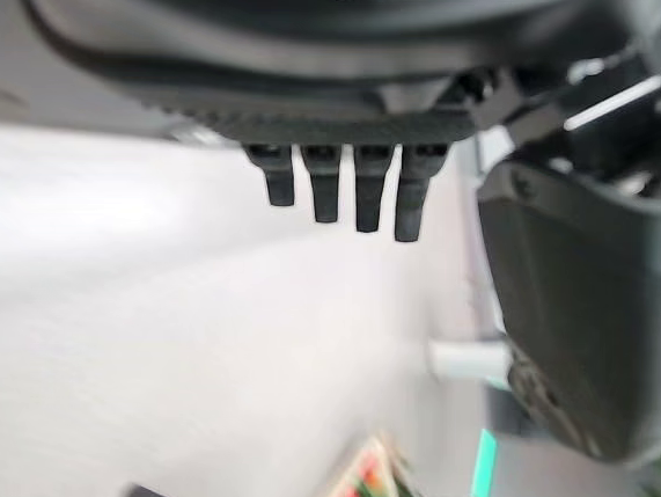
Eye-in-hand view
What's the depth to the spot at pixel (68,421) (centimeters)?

roughly 56.3 centimeters

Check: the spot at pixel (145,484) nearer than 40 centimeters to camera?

no

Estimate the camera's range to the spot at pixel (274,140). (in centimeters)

roughly 8.7 centimeters

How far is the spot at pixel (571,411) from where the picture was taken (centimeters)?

roughly 7.8 centimeters

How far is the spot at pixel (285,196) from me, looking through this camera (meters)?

roughly 0.142 meters

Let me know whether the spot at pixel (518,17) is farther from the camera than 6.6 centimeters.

no

